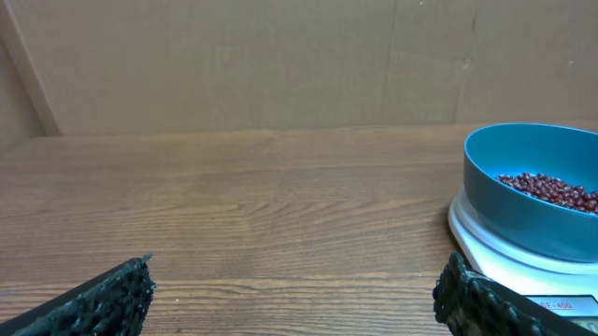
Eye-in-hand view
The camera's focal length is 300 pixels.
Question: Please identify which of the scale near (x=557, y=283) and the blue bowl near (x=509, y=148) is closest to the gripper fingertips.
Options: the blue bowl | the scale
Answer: the scale

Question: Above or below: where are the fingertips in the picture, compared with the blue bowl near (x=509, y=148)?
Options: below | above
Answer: below

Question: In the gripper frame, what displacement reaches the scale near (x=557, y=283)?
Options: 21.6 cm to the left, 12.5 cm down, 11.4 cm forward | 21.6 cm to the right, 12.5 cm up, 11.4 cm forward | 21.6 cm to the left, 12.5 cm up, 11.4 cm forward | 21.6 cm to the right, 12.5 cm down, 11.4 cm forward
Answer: 21.6 cm to the right, 12.5 cm down, 11.4 cm forward

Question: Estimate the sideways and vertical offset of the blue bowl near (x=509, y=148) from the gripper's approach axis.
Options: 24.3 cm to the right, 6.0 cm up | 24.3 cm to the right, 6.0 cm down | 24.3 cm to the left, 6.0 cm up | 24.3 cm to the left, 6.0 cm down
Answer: 24.3 cm to the right, 6.0 cm down

